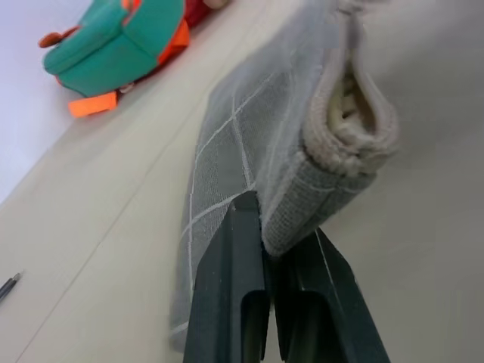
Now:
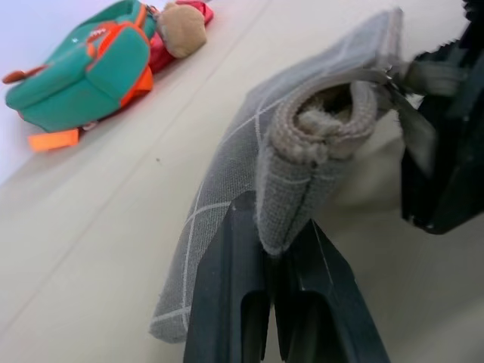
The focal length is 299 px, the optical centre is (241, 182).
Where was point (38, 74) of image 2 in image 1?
[73, 35]
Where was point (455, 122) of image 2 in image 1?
moved
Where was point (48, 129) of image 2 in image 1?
[86, 94]
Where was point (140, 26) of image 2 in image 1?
out of view
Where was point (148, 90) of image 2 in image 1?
[185, 46]
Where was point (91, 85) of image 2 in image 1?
[128, 42]
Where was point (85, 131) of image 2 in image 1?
[122, 94]
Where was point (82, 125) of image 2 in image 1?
[120, 88]
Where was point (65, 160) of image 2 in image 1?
[105, 124]
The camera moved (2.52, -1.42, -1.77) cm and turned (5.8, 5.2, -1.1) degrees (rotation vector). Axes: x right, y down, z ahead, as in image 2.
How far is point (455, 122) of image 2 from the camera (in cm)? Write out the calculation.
Match in image 1: it moved, so can't triangulate
Estimated depth ≈ 7.9 cm
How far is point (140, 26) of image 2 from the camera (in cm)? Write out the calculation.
Match in image 1: out of view, so can't triangulate
Estimated depth ≈ 43.4 cm
